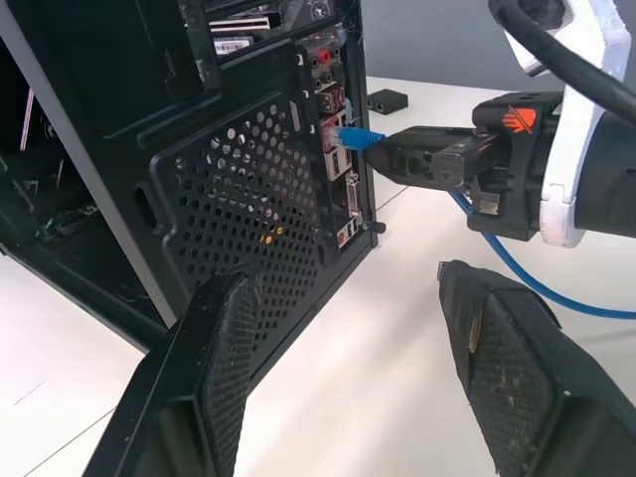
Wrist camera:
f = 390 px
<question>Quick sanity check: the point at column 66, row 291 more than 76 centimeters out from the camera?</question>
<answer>no</answer>
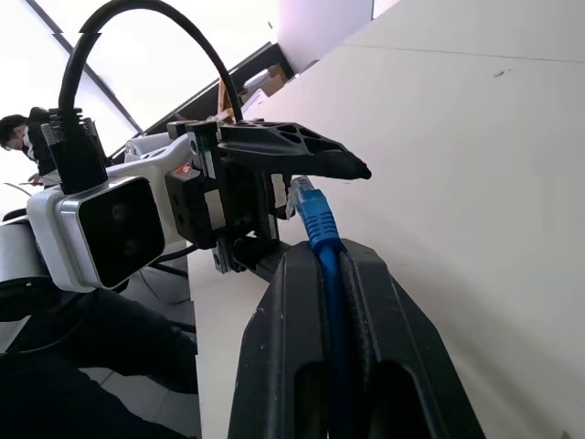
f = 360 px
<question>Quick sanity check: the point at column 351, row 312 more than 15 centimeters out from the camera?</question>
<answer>no</answer>
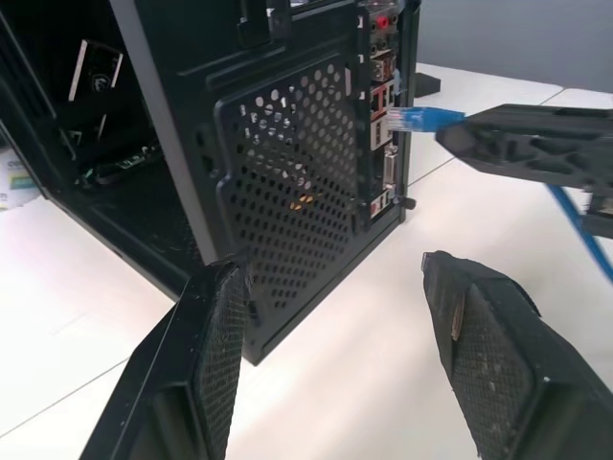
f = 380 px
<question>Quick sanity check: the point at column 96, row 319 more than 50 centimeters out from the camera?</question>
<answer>no</answer>
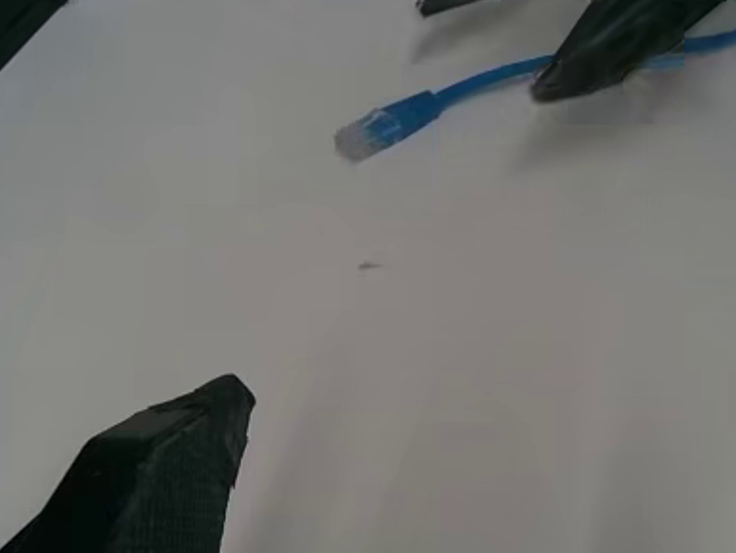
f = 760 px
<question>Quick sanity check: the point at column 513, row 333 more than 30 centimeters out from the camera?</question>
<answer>no</answer>
